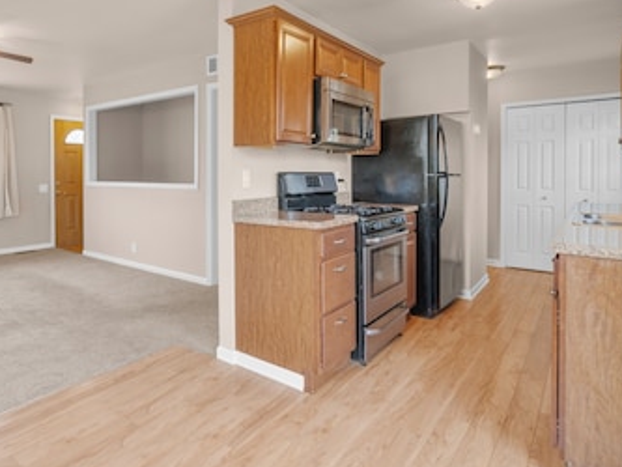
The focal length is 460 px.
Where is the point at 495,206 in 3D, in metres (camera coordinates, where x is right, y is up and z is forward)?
(2.28, 0.40, 6.41)

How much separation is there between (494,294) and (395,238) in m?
2.11

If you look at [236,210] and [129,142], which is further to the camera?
[129,142]

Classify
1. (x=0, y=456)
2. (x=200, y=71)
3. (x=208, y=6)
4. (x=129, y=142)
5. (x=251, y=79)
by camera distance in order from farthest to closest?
(x=129, y=142) → (x=200, y=71) → (x=208, y=6) → (x=251, y=79) → (x=0, y=456)

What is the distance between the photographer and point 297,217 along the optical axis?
9.70ft

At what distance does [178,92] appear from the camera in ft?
16.3

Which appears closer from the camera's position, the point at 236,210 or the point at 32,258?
the point at 236,210

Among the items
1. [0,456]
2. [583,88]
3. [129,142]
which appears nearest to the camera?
[0,456]

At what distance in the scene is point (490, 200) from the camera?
6.42m

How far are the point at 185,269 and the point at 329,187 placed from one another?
2323mm

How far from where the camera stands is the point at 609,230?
248 centimetres

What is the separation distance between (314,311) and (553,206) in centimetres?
448

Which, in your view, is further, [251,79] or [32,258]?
[32,258]

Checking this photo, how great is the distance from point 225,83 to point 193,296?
245 cm

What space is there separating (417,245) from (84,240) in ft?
15.3

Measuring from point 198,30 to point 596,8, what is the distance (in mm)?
3158

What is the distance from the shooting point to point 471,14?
3723 mm

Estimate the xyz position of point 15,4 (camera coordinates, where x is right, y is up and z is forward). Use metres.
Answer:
(-2.23, 1.73, 2.94)

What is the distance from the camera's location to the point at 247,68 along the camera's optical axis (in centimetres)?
273

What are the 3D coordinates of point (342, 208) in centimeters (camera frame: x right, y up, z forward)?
(21, 21, 360)

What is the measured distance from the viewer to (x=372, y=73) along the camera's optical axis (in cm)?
385

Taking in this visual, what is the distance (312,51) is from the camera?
9.74 feet

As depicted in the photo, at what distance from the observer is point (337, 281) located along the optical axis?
2791mm
